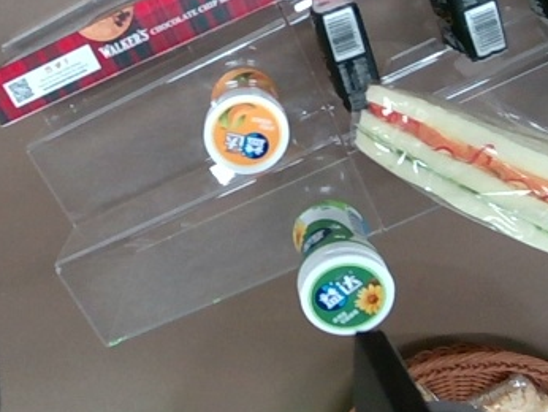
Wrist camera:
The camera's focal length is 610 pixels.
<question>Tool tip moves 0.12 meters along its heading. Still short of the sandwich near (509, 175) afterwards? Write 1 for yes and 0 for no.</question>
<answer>1</answer>
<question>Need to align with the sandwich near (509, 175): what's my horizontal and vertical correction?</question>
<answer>0.168 meters to the right, then 0.004 meters up</answer>
